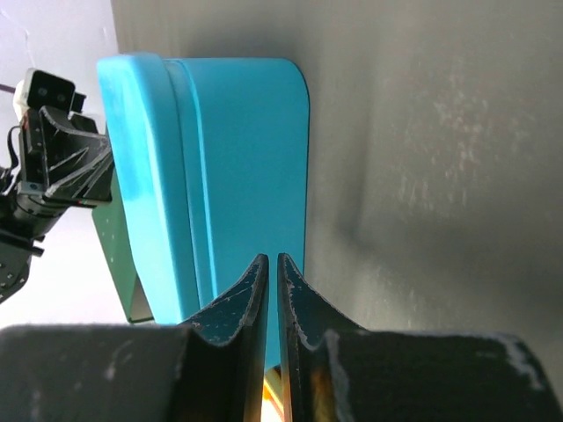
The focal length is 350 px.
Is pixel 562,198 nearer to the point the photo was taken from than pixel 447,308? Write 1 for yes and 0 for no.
1
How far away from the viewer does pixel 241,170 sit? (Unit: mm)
148mm
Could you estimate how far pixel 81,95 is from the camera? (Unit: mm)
394mm
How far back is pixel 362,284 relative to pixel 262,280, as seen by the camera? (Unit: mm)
40mm
